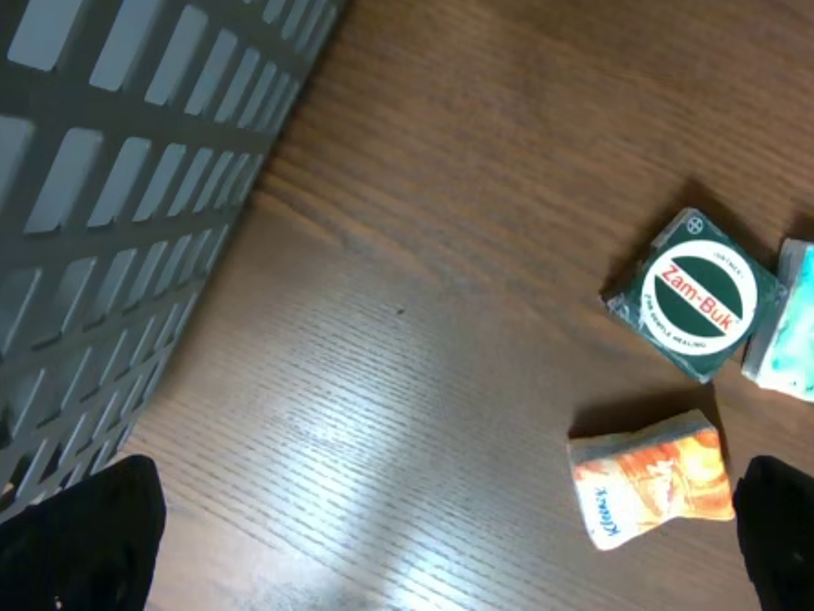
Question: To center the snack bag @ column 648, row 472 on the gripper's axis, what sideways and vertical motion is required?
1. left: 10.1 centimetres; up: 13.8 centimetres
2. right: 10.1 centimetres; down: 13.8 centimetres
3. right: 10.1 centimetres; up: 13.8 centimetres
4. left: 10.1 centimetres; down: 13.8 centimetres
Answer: 2

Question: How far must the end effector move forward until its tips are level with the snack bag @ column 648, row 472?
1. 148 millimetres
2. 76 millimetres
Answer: 1

